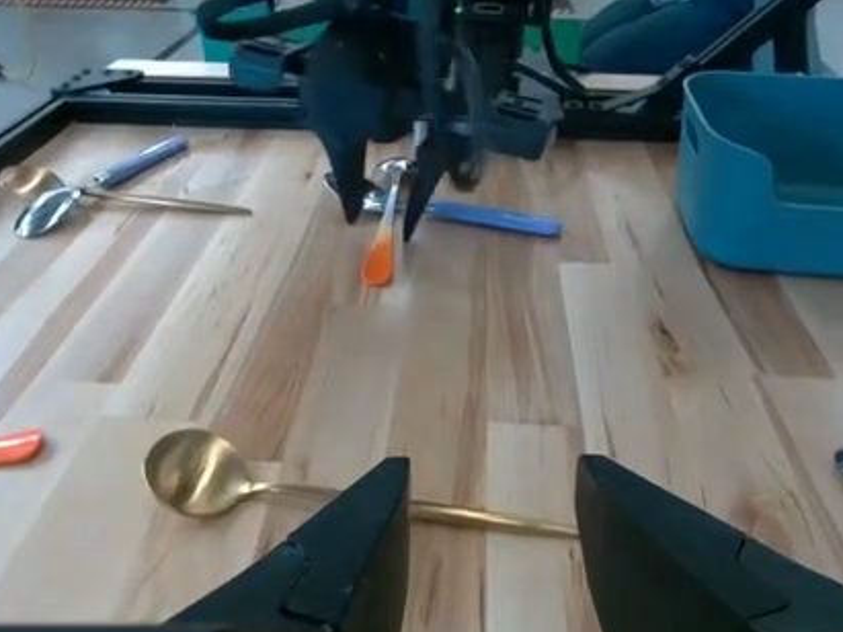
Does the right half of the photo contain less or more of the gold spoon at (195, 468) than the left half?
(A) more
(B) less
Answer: B
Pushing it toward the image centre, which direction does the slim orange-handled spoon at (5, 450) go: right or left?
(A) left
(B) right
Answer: B
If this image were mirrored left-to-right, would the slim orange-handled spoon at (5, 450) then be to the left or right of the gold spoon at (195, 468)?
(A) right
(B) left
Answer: A
